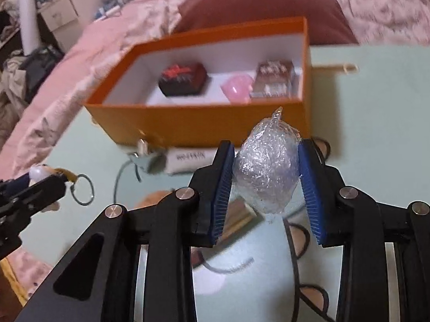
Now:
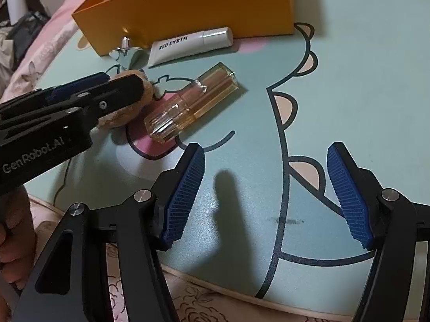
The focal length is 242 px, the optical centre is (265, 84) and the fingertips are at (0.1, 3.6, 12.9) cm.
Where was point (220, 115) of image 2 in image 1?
[239, 242]
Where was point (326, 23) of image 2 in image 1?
[342, 137]
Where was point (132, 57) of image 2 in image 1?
[150, 161]
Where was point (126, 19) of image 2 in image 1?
[141, 124]
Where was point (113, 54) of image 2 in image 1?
[130, 152]
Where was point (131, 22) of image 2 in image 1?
[147, 128]
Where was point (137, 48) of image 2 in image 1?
[154, 154]
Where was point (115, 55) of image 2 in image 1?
[132, 156]
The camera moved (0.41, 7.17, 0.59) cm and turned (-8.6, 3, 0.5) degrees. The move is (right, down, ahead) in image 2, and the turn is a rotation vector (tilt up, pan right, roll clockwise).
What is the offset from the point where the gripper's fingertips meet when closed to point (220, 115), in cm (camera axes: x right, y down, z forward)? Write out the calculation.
Match in image 1: (239, 242)
Lens distortion: too large to triangulate
Depth ≈ 16.1 cm
Right of the camera = (x - centre x) · depth / focal length = (220 - 265) · 16.1 / 242 = -3.0 cm
Down from the camera = (y - centre y) · depth / focal length = (115 - 84) · 16.1 / 242 = 2.1 cm
Offset = (right, down, depth) - fingertips = (-3.0, 2.1, 16.1) - (0.1, 3.6, 12.9) = (-3.1, -1.5, 3.2) cm
If I closed now, would that point be between the fingertips? no
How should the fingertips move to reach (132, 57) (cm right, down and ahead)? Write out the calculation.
Match in image 1: (150, 161)
Lens distortion: too large to triangulate
Depth ≈ 21.3 cm
Right of the camera ≈ -13.1 cm
Down from the camera ≈ -2.7 cm
Offset = (right, down, depth) - fingertips = (-13.1, -2.7, 21.3) - (0.1, 3.6, 12.9) = (-13.2, -6.3, 8.4) cm
If I closed now, would that point be between the fingertips? no
